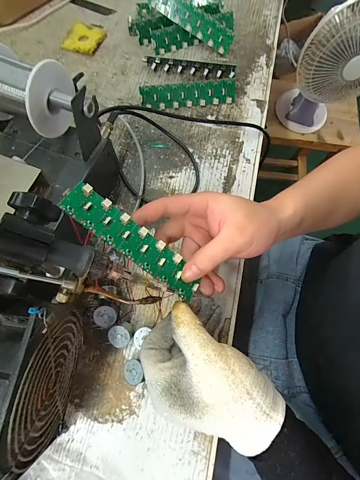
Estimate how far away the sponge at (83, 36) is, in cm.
41.5
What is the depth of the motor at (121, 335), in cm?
27.3
